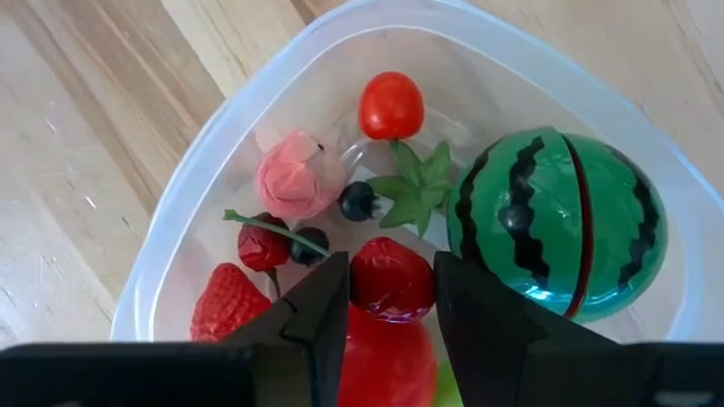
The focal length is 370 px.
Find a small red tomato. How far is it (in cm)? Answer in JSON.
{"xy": [391, 104], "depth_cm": 13.3}
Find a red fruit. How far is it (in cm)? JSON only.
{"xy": [389, 277], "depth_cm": 10.0}
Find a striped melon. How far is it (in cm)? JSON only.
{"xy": [556, 221], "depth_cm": 9.5}
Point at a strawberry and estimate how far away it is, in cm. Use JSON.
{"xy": [224, 304], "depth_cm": 12.3}
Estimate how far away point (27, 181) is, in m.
0.156
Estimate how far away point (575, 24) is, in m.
0.159
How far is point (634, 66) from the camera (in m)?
0.161
